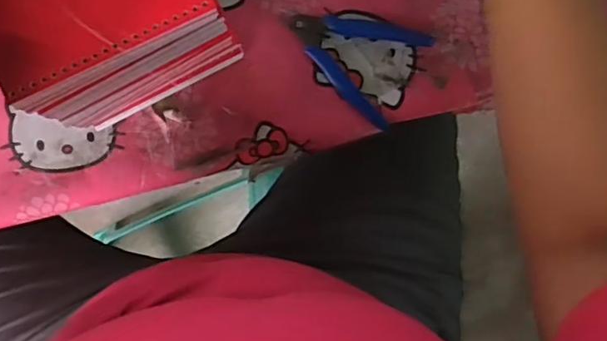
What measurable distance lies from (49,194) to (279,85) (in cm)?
20.1

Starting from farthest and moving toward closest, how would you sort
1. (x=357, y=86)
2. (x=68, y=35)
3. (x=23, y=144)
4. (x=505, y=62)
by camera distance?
(x=357, y=86) > (x=23, y=144) > (x=505, y=62) > (x=68, y=35)

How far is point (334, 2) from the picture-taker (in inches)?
18.37

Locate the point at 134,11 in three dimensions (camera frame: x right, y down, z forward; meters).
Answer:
(-0.098, -0.093, 0.319)

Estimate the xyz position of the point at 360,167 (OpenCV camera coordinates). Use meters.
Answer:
(0.053, -0.004, 0.541)

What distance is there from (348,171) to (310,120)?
9.7 cm

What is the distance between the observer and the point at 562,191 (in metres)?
0.32

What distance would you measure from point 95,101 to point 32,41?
7.2 cm

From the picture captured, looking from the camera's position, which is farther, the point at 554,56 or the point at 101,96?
the point at 101,96

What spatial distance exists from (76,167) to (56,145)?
2.3 centimetres

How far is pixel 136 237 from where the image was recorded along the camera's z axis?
3.689 ft

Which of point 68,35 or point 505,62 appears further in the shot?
point 505,62

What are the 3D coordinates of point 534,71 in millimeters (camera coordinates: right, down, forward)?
(132, -57, 335)

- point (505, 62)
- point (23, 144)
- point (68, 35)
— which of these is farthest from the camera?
point (23, 144)

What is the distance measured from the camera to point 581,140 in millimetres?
315

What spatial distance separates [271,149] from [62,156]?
16.5 centimetres

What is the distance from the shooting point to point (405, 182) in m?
0.53

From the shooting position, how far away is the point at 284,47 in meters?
0.46

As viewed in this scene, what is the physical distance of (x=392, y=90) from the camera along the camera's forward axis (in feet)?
1.55

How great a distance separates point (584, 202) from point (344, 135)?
0.20 meters

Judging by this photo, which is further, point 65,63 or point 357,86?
point 357,86

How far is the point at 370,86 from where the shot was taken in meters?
0.47

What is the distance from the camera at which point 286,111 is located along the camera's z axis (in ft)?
1.51
